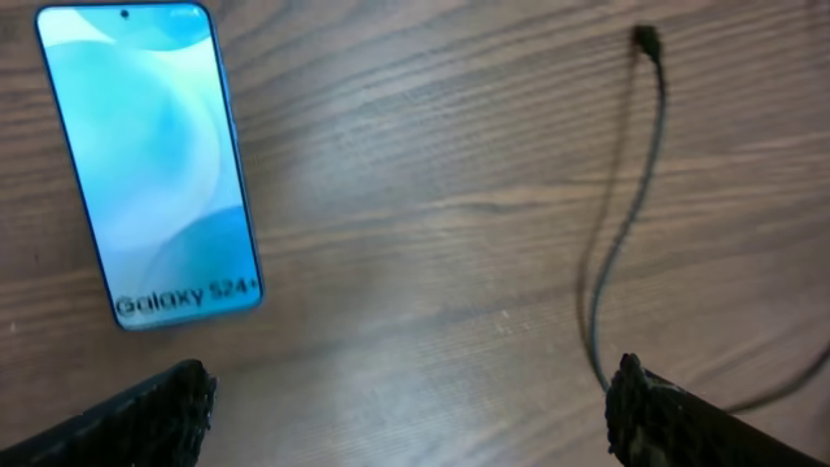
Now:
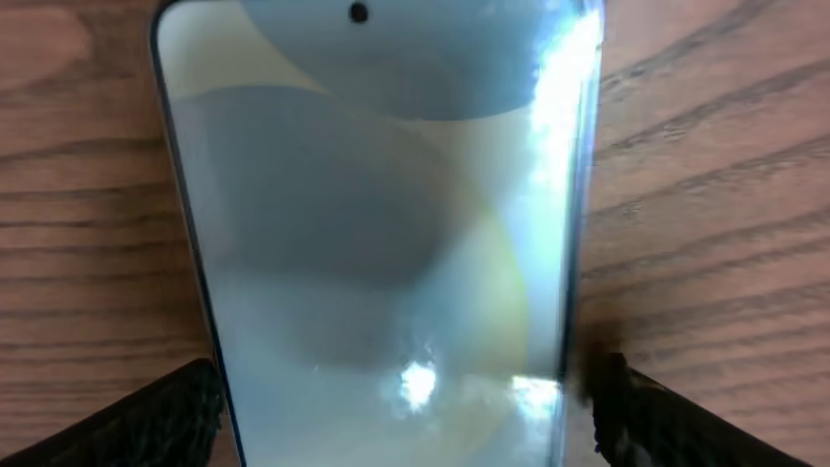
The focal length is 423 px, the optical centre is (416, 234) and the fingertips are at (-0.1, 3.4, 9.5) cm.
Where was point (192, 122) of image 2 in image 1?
[57, 58]
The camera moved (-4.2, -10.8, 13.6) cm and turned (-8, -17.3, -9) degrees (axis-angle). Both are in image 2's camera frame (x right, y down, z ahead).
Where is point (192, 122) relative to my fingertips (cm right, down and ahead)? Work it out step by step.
Match in image 1: (57, 58)
Lens distortion: small
Without the rotation = (57, 58) rotated by (8, 17.3, 9) degrees = (250, -18)
Parallax in y = -18 - 122 = -140 px
Pixels from centre = -18 - 234 = -252 px
Depth = (focal length * move down - pixels from centre * move ahead) / parallax = (423 * (-10.8) - (-252) * 13.6) / (-140) = (-4568.4 - (-3427.2)) / (-140) = -1141.2 / (-140) = 8.2 cm
Right of the camera = (x - centre x) * depth / focal length = (192 - 416) * 8.2 / 423 = -4.3 cm
Down from the camera = (y - centre y) * depth / focal length = (122 - 234) * 8.2 / 423 = -2.2 cm
Offset = (right, down, depth) - fingertips = (-4.3, -2.2, 8.2) - (-0.1, 3.4, 9.5) = (-4.2, -5.6, -1.3) cm
Would closing now pinch that exact spot? no
